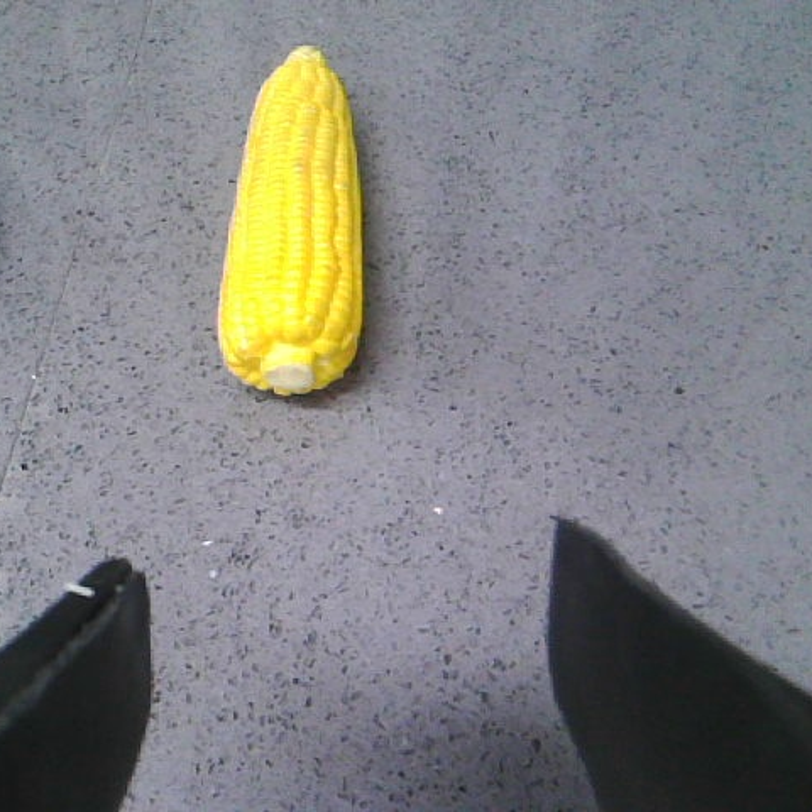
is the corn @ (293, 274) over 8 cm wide No.
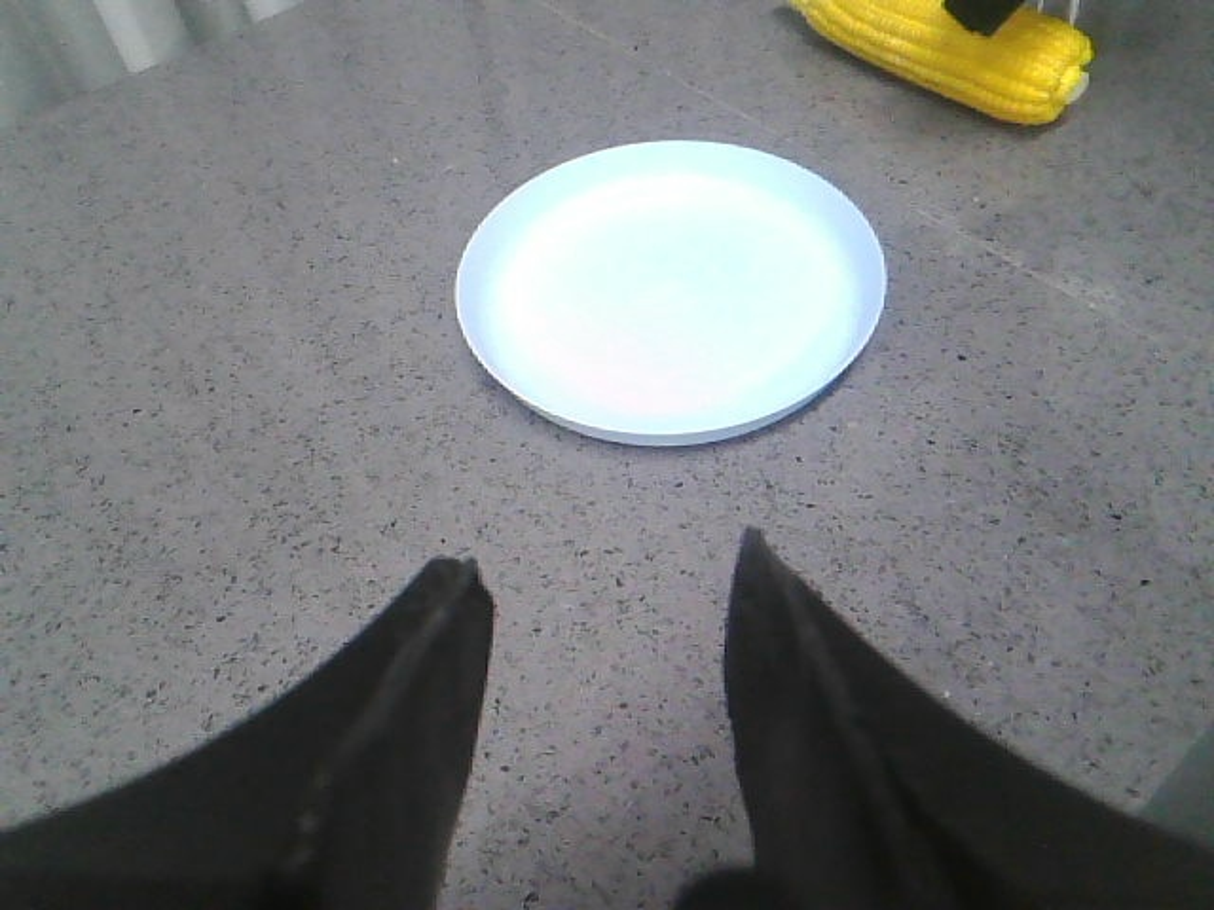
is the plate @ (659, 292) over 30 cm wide No.
